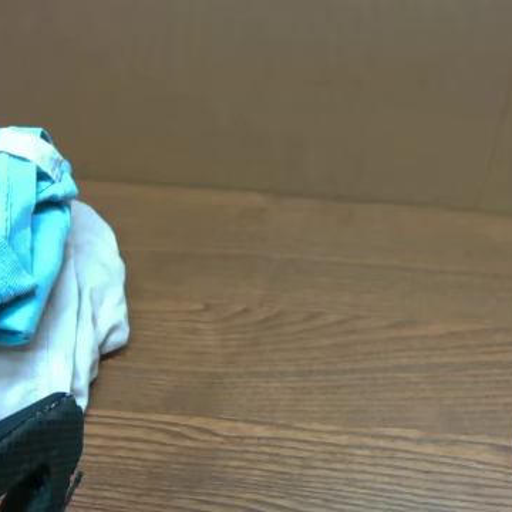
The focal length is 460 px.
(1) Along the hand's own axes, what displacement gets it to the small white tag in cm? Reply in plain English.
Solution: 19.1 cm to the left, 0.4 cm up and 24.2 cm forward to reach the small white tag.
